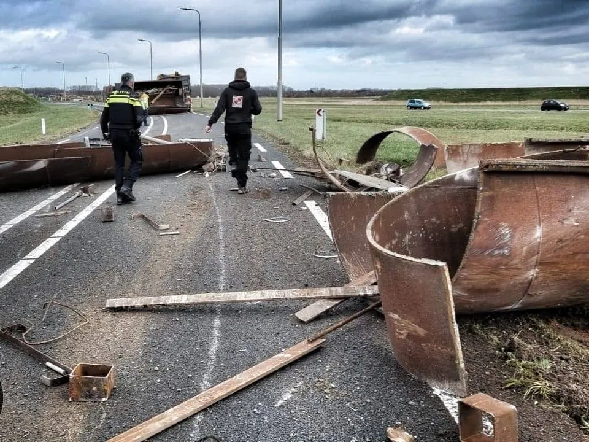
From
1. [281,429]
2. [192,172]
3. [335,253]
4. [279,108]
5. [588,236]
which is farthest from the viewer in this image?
[279,108]

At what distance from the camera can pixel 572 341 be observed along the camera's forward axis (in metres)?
3.85

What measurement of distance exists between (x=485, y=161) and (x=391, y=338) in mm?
1182

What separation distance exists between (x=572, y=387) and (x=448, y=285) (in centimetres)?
93

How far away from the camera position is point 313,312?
4.28 metres

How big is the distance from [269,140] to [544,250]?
1617cm

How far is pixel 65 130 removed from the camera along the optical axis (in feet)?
80.9

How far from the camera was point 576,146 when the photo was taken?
5.72m

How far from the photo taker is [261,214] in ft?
25.6

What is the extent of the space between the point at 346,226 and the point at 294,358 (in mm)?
1902

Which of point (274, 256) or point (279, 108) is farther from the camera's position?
point (279, 108)

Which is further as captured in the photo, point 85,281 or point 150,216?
point 150,216

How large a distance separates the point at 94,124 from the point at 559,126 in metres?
21.4

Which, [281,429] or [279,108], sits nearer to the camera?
[281,429]

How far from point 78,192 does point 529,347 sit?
7.55 m

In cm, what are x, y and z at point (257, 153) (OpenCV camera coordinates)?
(-92, -168, 1469)

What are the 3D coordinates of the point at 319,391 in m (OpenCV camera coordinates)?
(0.14, 0.94, 3.26)

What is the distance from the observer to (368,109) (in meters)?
52.2

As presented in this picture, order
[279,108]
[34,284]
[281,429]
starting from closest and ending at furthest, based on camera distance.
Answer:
[281,429] → [34,284] → [279,108]

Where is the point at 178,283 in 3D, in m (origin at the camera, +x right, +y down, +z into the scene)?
(-0.99, 0.54, 5.00)

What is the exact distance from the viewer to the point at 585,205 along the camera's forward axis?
3.65 metres

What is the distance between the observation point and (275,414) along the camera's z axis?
3023 millimetres

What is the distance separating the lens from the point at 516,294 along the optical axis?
3.82m
